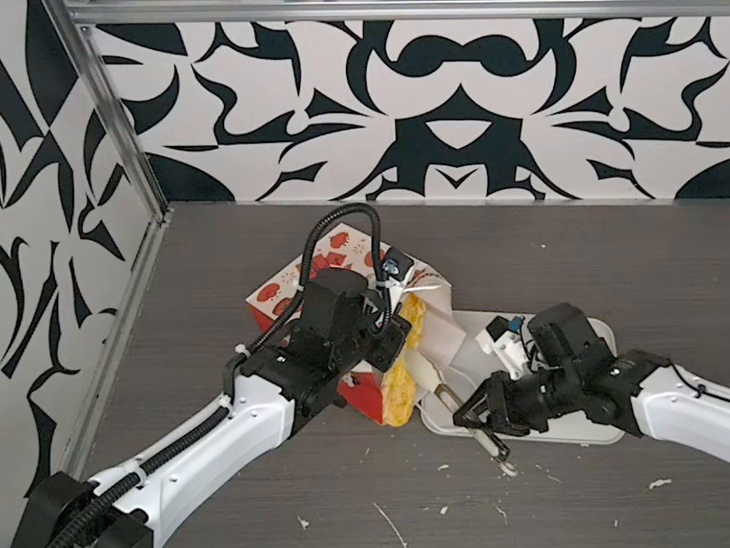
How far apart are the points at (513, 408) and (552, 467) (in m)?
0.21
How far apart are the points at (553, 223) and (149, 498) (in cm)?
96.5
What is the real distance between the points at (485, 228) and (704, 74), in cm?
47.8
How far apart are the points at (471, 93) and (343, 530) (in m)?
0.73
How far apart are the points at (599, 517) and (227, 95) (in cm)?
89.5
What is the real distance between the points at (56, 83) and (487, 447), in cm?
87.2
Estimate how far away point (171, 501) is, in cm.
45.9
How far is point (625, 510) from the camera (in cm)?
85.9
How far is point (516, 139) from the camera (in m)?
1.17
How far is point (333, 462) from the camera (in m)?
0.90
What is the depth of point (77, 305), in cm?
100.8
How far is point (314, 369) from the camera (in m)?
0.64
